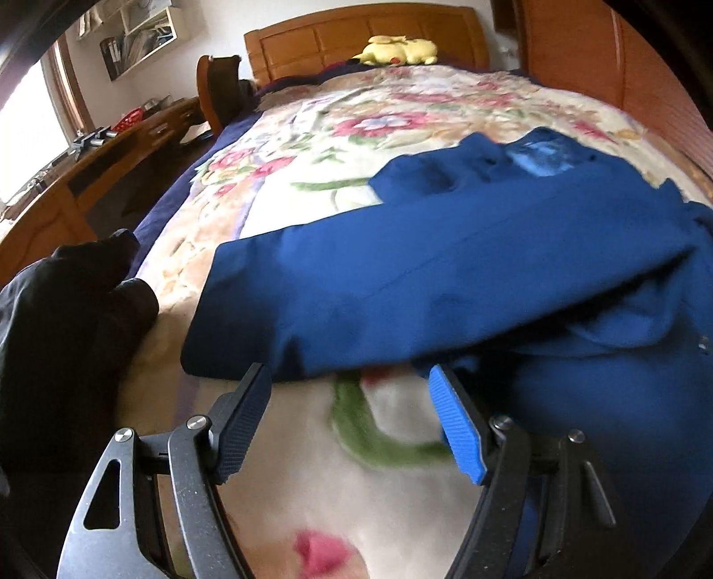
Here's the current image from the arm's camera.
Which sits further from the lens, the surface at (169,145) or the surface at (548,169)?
the surface at (169,145)
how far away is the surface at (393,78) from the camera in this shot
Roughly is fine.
901 millimetres
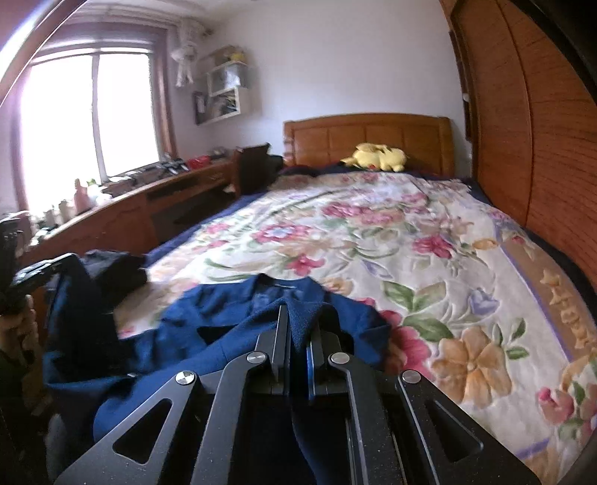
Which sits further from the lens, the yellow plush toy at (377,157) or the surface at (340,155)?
the surface at (340,155)
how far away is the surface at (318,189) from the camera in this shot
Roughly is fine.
1329 millimetres
